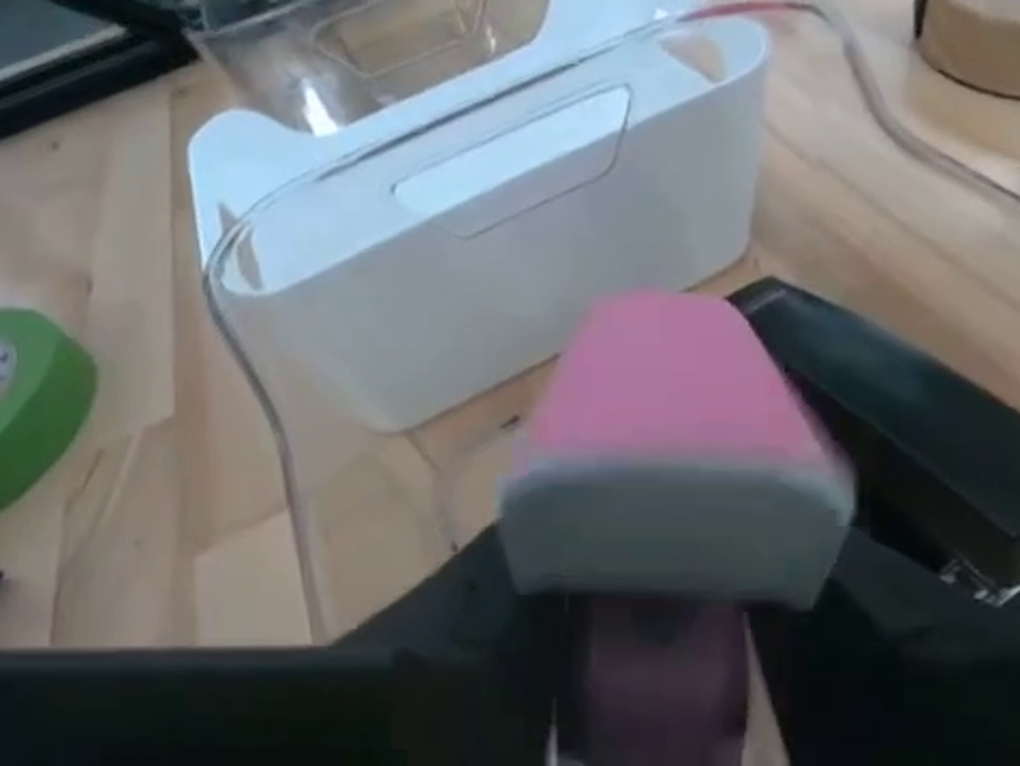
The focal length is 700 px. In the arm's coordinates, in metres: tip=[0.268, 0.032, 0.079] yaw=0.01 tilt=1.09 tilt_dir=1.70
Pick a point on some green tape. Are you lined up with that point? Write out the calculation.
Green tape: pixel (5, 347)
Going straight down, the gripper lands at: (715, 694)
Offset right in the image ≈ -0.304 m
Offset up in the image ≈ 0.163 m
Image right, in the arm's axes = (cos(yaw), sin(yaw)) = (cos(0.01), sin(0.01)) = (1.000, 0.010)
Image up, in the arm's axes = (-sin(yaw), cos(yaw)) = (-0.010, 1.000)
Move = offset right * image right + offset up * image up = -0.304 * (1.000, 0.010) + 0.163 * (-0.010, 1.000) = (-0.306, 0.160) m
Goal = tip + move = (0.268, 0.032) + (-0.306, 0.160) = (-0.038, 0.192) m
Length of the move = sqrt((-0.306)^2 + 0.160^2) = 0.345 m
Lined up (within 0.02 m)? 0.345 >= 0.02, so no
